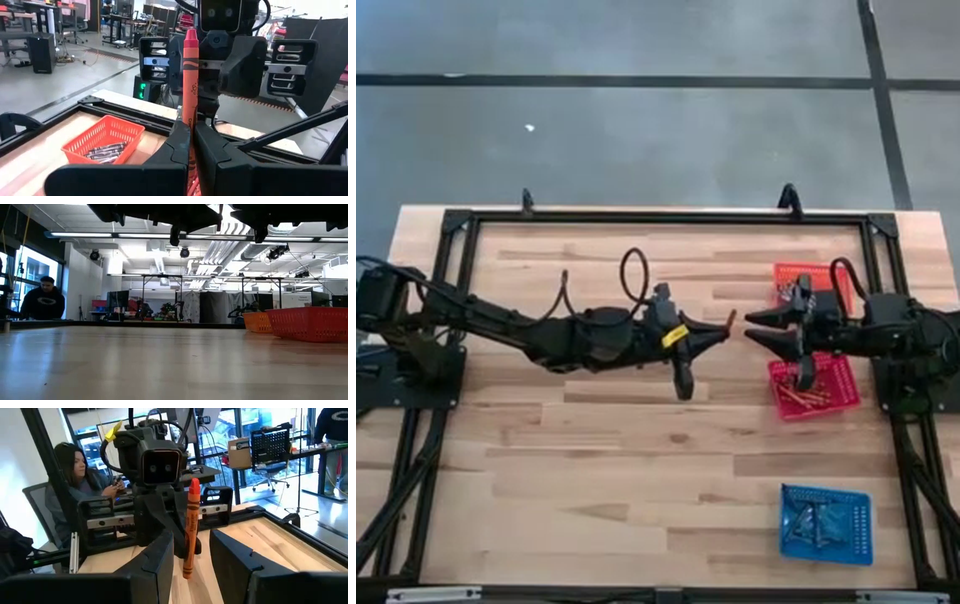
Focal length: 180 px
The depth gap between pixel x=233, y=541 and the farther pixel x=262, y=551 is 42.5 centimeters.
Pixel x=230, y=454 sits 227.7 centimeters from the camera.
Judging by eye, the crayon at pixel x=190, y=530 is 12.8 centimeters from the camera.
Between pixel x=24, y=452 and pixel x=270, y=544, the lens is nearest to pixel x=270, y=544.
Looking through the camera, pixel x=249, y=530 is about 63.6 centimeters away.
The scene depth at pixel x=79, y=435 is 324.8 centimeters.
